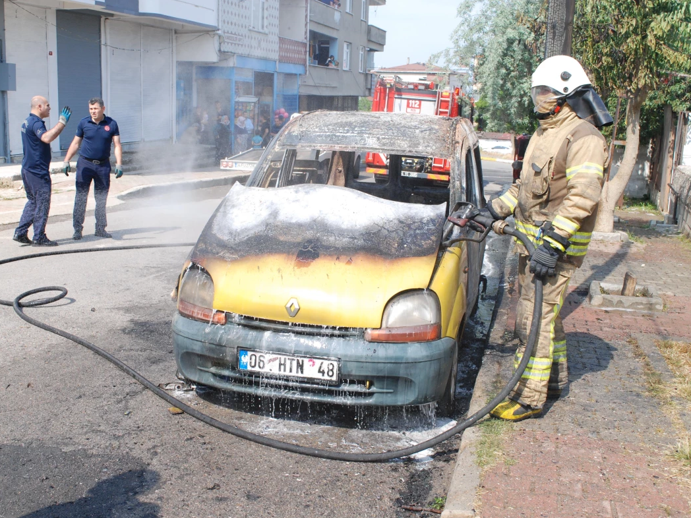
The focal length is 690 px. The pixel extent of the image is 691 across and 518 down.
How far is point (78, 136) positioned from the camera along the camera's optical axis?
9.13 meters

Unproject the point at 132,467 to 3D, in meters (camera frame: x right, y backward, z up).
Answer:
(-1.08, -3.48, -1.05)

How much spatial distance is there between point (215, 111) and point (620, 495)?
76.6 ft

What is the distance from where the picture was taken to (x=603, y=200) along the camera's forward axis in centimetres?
1017

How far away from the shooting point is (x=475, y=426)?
3925mm

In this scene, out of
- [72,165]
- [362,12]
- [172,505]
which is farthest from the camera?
[362,12]

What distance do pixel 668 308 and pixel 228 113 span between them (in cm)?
2039

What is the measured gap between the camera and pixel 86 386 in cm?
444

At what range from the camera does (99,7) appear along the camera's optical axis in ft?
58.3

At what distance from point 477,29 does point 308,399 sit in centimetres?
3614

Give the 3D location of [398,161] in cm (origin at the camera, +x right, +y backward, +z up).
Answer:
(45, -594, 84)

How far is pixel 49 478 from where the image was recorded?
3.33 meters

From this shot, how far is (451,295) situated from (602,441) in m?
1.12

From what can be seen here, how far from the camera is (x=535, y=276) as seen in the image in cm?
391

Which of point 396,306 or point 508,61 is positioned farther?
point 508,61

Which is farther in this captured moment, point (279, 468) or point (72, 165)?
point (72, 165)

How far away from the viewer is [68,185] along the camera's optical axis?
46.6 feet

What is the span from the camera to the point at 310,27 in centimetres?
3645

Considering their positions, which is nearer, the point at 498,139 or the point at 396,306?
the point at 396,306

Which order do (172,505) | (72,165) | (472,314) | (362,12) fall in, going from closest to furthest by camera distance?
(172,505) < (472,314) < (72,165) < (362,12)

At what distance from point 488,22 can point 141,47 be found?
21.0 meters

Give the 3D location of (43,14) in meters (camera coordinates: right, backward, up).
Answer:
(-7.47, -17.04, 6.05)

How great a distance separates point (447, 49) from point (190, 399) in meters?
37.2
